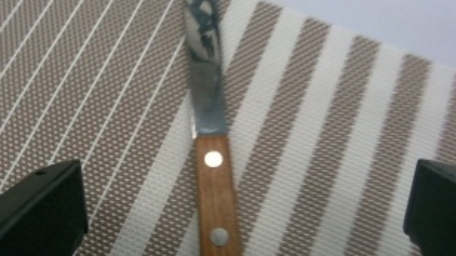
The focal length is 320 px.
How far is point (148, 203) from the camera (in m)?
0.121
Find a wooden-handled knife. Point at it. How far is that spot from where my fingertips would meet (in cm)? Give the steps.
Where the fingertips would meet: pixel (239, 169), depth ≈ 11.2 cm
Wooden-handled knife: pixel (219, 237), depth ≈ 10.4 cm
Ahead = object depth − fingertip depth = 10.4 − 11.2 = -0.8 cm
Right of the fingertips ≈ -0.7 cm
Down from the fingertips ≈ 2.2 cm
Straight-line distance = √(ahead² + right² + down²) = √((-0.8)² + (-0.7)² + 2.2²) = 2.4 cm
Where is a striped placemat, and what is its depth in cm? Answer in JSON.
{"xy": [43, 73], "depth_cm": 13.5}
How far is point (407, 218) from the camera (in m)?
0.089
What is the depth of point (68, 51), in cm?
13.8
